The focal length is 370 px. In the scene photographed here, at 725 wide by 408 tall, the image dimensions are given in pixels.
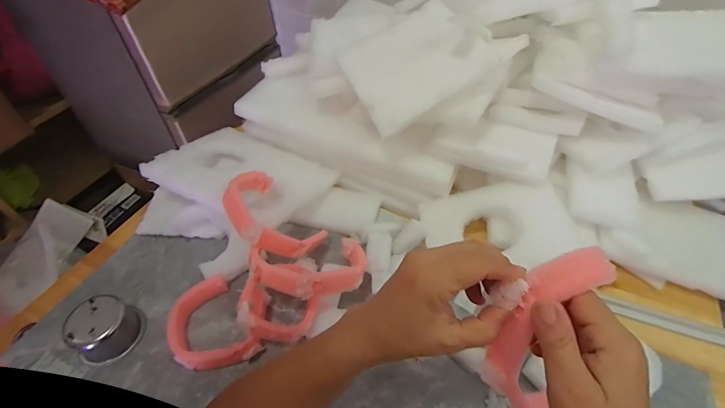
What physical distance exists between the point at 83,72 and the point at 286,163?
806 mm

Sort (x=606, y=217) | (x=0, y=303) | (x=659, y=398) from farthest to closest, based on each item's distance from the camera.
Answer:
1. (x=0, y=303)
2. (x=606, y=217)
3. (x=659, y=398)

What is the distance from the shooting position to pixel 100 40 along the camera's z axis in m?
0.934

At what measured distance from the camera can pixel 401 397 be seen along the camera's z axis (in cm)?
42.6

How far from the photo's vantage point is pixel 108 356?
457 millimetres

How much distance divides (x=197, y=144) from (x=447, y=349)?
1.815 ft

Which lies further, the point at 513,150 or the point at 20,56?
the point at 20,56

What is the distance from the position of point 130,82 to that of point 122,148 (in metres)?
0.283

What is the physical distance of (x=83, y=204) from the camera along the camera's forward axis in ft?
4.035

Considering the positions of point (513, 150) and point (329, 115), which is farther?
point (329, 115)

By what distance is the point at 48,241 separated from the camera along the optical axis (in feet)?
2.725

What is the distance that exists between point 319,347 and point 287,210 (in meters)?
0.268

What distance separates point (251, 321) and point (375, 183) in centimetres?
29.5

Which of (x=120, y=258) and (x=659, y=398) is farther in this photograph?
(x=120, y=258)

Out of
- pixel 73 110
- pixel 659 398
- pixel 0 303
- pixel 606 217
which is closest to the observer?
pixel 659 398

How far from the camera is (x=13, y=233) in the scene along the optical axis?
1017 millimetres

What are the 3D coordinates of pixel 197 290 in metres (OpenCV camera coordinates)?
(-0.218, 0.115, 0.482)

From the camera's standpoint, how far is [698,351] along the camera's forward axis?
46.6cm

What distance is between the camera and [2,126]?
902mm

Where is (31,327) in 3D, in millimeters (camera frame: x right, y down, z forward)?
(-440, 165, 486)

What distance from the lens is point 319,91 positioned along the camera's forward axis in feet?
2.016

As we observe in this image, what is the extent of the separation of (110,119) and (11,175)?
315 millimetres

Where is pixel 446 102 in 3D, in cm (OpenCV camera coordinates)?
(11.8, -14.1, 51.2)
